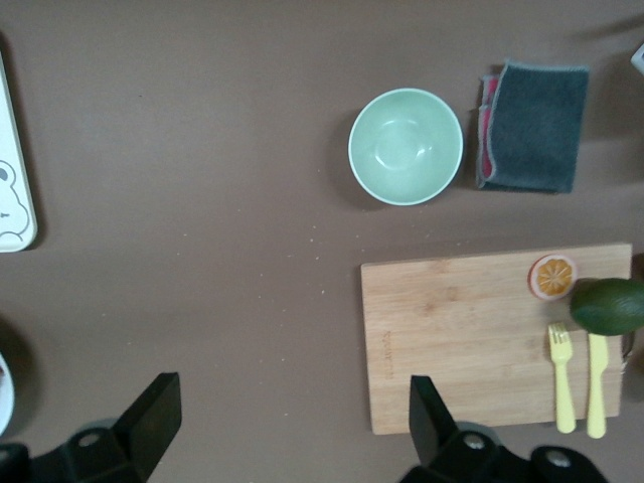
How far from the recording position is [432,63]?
1.443 feet

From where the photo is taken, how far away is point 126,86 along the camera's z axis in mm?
449

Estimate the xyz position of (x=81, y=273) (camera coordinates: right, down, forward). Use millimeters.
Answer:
(-314, 39, 498)

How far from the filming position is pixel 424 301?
483 millimetres

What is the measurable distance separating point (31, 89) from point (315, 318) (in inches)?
17.15

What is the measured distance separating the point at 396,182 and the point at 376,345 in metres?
0.207

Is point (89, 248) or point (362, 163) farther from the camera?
point (89, 248)

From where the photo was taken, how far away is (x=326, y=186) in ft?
1.544

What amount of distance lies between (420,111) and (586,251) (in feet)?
0.878

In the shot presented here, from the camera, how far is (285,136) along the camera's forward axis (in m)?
0.459

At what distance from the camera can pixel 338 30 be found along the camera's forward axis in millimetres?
434

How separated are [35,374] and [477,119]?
66.5 cm

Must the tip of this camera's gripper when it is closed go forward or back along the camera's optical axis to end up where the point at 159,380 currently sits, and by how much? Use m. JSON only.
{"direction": "back", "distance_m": 0.023}

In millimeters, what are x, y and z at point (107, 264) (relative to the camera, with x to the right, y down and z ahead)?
(-278, 27, 495)

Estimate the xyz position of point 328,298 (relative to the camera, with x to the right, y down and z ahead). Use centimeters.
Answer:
(0.5, 7.1, 50.0)

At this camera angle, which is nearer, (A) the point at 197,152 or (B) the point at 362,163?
(B) the point at 362,163

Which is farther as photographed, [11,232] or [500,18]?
[11,232]

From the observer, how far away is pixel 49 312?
0.510m

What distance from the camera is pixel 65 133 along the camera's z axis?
1.514 ft

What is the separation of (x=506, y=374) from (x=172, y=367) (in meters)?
0.443

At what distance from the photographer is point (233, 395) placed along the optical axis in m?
0.531

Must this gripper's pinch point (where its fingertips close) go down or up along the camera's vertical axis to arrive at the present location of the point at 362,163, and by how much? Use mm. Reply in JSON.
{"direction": "up", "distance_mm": 148}

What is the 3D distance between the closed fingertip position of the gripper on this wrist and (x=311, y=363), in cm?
36.9

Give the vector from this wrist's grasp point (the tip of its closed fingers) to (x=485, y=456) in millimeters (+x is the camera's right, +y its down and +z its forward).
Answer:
(52, -5, -65)

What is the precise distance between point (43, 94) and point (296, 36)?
0.304 m
